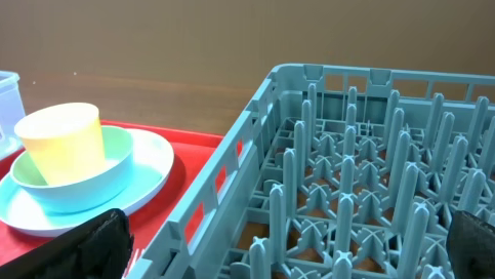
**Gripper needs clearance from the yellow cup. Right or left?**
right

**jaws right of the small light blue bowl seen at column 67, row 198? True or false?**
True

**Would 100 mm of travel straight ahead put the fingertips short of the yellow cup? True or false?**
True

